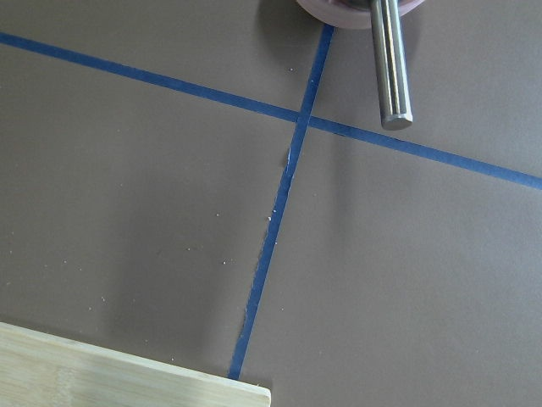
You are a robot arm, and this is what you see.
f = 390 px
Q1. What's the camera depth reading for point (519, 214)?
Options: 144mm | 563mm | 227mm | 357mm
A1. 357mm

Q2. I'd like the distance from the camera to point (196, 151).
Options: 584mm | 355mm
A2. 355mm

Q3. Between point (359, 143) and point (385, 72), which is at greater depth?
Options: point (359, 143) | point (385, 72)
A3. point (359, 143)

Q4. So is point (20, 359) further from the camera than 100mm, would you say?
Options: No | Yes
A4. Yes

Q5. Where along the depth axis is point (410, 258), counting from the camera?
Options: 353mm | 735mm
A5. 353mm

Q6. What distance is point (386, 329) from the camera at?
Options: 350mm | 179mm
A6. 350mm

